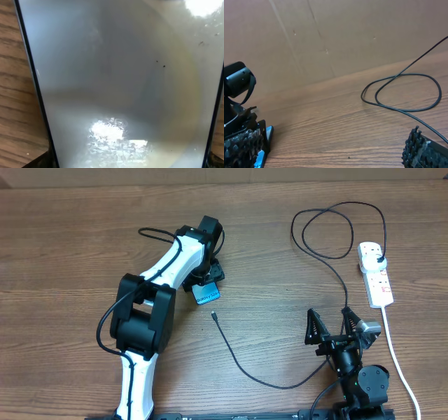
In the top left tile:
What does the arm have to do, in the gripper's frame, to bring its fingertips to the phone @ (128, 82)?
0.001 metres left; 0.046 metres up; 0.003 metres back.

